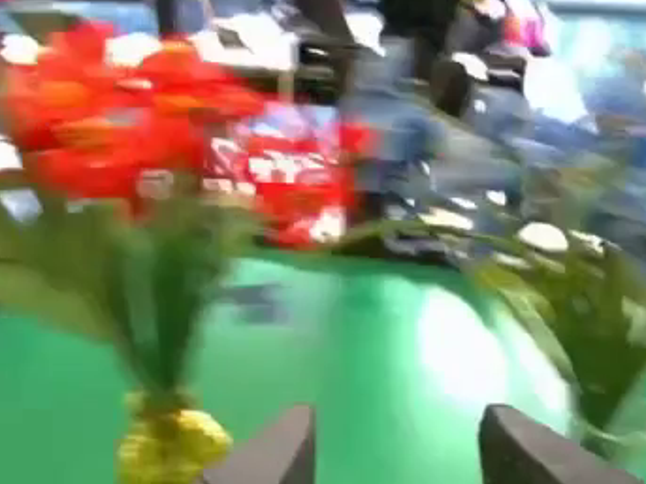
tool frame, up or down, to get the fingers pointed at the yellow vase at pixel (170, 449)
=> down
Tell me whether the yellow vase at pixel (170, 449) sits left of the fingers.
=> yes
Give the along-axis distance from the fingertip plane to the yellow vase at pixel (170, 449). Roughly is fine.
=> 18 cm
